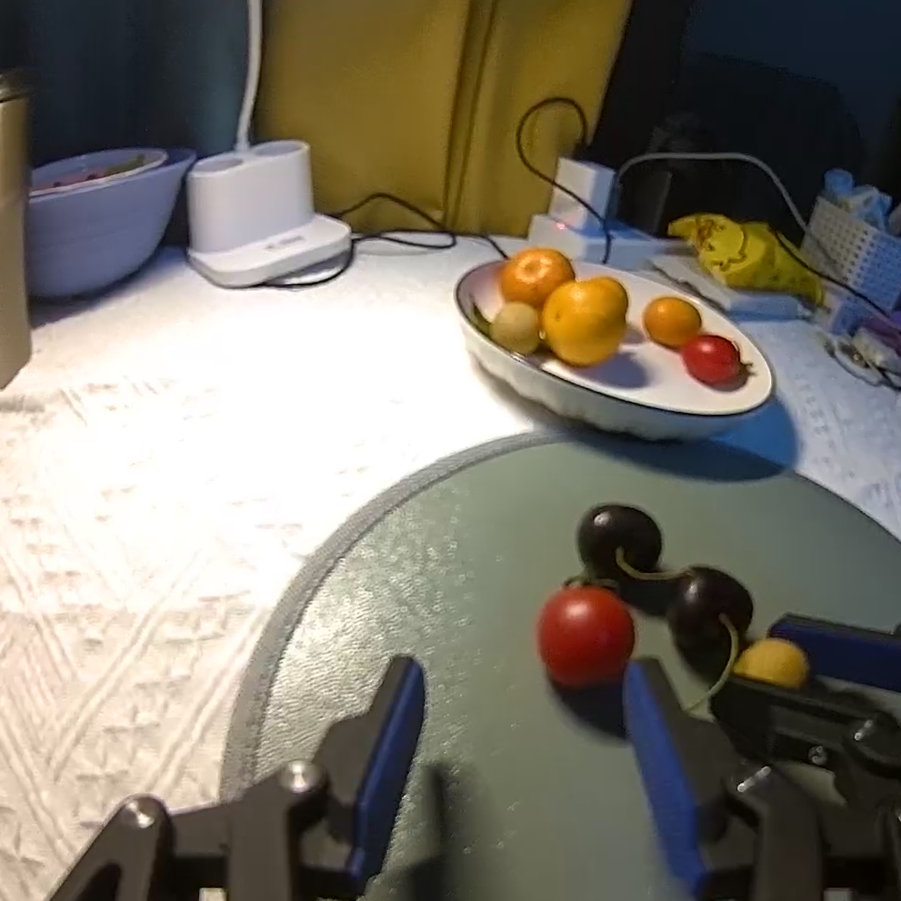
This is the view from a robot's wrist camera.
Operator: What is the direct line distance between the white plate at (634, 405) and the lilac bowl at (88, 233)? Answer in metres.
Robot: 0.317
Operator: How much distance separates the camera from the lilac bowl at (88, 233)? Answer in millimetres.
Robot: 210
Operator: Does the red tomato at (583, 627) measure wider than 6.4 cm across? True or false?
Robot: False
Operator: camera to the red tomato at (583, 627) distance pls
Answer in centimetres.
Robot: 14.1
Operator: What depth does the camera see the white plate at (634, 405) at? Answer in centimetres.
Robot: 21.7
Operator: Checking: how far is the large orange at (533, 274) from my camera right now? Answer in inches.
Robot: 11.2
